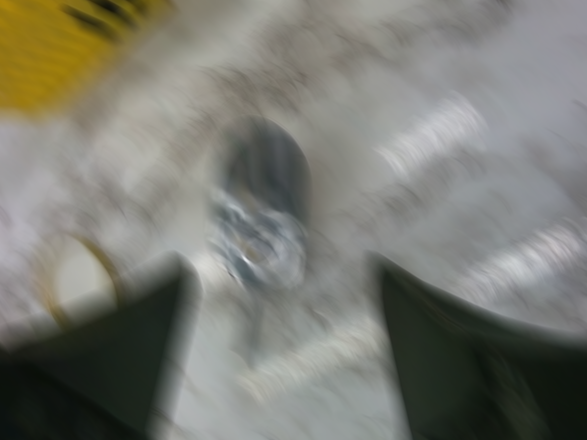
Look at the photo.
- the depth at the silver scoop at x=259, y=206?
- about 23.1 centimetres
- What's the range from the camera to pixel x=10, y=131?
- about 35.4 centimetres
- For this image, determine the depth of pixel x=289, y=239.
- about 24.5 centimetres
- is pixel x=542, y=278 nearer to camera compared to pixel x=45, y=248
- yes
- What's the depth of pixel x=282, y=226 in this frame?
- about 23.8 centimetres
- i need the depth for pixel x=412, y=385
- about 10.2 centimetres
